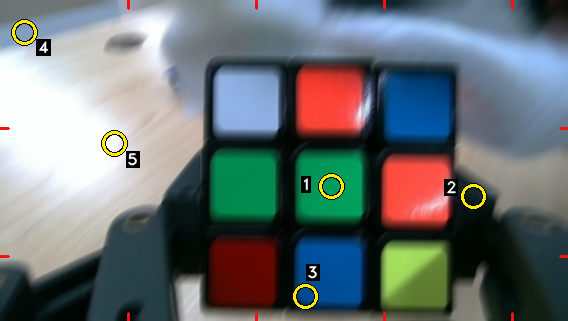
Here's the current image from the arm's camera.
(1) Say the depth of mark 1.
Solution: roughly 2.7 in
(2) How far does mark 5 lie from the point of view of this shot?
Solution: roughly 9.8 in
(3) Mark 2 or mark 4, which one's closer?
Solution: mark 2
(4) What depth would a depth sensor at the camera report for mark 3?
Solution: roughly 2.8 in
